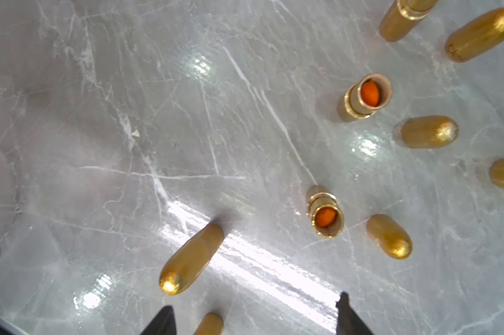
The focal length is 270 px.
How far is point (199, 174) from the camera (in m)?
0.205
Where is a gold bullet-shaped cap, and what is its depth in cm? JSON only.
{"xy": [191, 258], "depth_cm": 15.3}
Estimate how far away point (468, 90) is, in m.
0.174
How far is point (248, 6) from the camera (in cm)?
19.1
